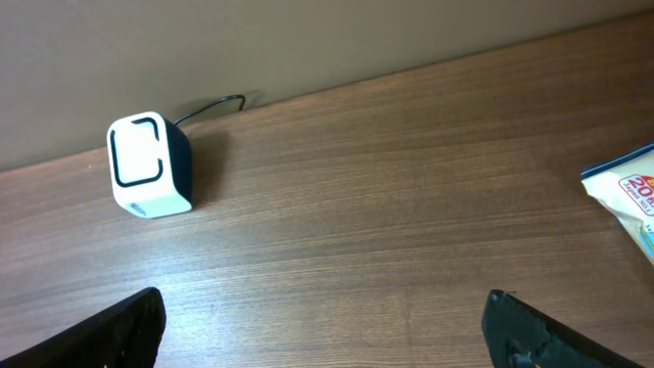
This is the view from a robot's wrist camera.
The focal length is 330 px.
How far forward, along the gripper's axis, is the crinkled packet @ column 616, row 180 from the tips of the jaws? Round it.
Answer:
22 cm
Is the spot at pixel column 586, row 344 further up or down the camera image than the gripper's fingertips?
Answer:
Down
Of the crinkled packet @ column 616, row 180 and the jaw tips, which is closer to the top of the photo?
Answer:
The crinkled packet @ column 616, row 180
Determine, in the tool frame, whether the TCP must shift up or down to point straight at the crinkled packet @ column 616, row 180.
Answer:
Down
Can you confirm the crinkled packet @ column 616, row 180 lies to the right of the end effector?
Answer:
Yes
